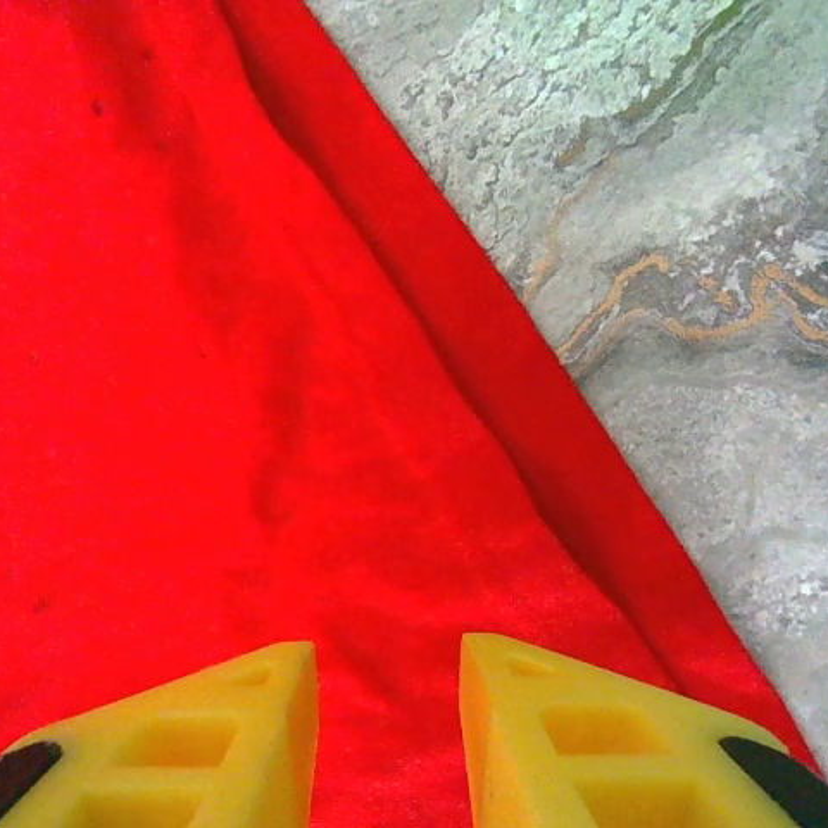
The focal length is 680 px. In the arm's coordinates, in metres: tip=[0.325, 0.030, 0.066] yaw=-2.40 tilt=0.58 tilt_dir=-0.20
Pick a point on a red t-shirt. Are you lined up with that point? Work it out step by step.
Red t-shirt: at (140, 345)
Spot straight below the gripper: (473, 588)
Error right in the image ≈ -0.081 m
Error up in the image ≈ 0.055 m
Image right, in the arm's axes = (cos(yaw), sin(yaw)) = (cos(-2.40), sin(-2.40)) = (-0.737, -0.675)
Image up, in the arm's axes = (-sin(yaw), cos(yaw)) = (0.675, -0.737)
Move = error right * image right + error up * image up = -0.081 * (-0.737, -0.675) + 0.055 * (0.675, -0.737) = (0.097, 0.014) m
New position = tip + move = (0.325, 0.030) + (0.097, 0.014) = (0.422, 0.044) m
Distance to move = sqrt(0.097^2 + 0.014^2) = 0.098 m
Lined up (within 0.02 m)? 0.098 >= 0.02, so no
